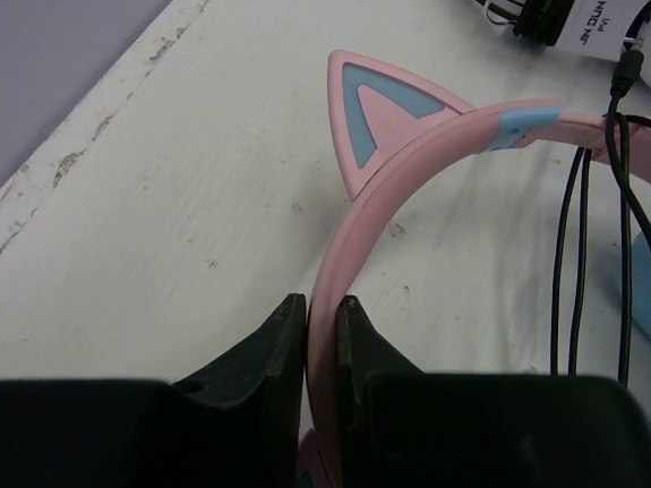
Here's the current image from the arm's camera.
The depth at point <636, 172> is 16.8 cm.
The depth at point <494, 186> is 21.1 cm.
The depth at point <62, 356> is 17.4 cm.
The depth at point <471, 308> is 19.1 cm.
The depth at point <58, 18> is 18.3 cm.
The depth at point <502, 138> is 15.2 cm.
